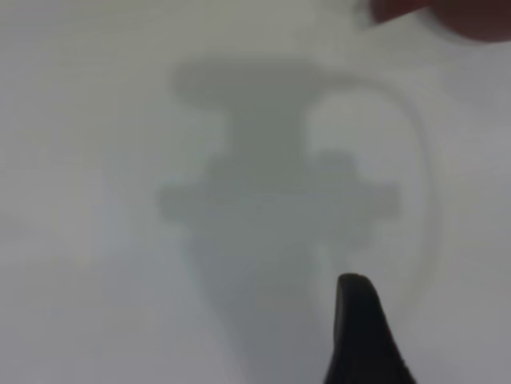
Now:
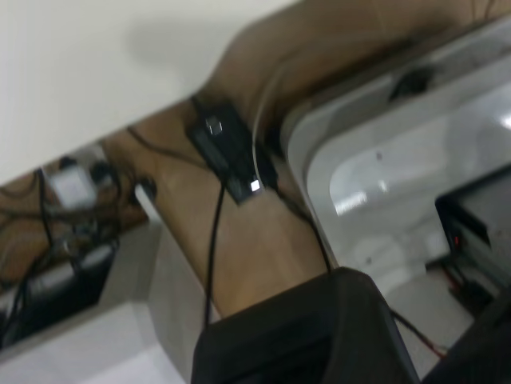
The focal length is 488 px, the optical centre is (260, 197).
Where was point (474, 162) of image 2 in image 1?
out of view
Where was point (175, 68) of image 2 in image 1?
out of view
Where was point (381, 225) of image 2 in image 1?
out of view
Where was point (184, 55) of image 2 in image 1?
out of view
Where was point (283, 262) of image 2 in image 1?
out of view
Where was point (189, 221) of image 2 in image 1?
out of view
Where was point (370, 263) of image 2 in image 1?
out of view
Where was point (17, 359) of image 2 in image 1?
out of view
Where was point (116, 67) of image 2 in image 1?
out of view
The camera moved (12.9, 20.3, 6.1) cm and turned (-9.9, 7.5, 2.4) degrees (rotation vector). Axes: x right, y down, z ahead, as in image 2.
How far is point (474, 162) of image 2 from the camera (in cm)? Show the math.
Match in image 1: out of view, so can't triangulate
Depth by eye ≈ 43.5 cm
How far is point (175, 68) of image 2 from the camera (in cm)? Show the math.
Match in image 1: out of view, so can't triangulate
Depth by eye ≈ 33.4 cm
